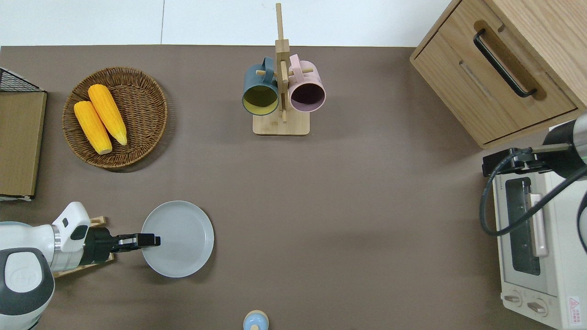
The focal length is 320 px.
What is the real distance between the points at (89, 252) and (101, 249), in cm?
2.0
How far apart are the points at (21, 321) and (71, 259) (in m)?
0.13
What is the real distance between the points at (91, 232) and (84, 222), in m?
0.06
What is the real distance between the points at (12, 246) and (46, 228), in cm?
6.1
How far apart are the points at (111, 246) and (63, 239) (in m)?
0.09
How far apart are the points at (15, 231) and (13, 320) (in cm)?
14.7
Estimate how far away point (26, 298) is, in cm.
46.9
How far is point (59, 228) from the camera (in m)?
0.58
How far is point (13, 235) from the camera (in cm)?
52.4
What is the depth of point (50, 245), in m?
0.56
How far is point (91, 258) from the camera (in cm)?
61.7
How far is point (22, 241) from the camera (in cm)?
52.8
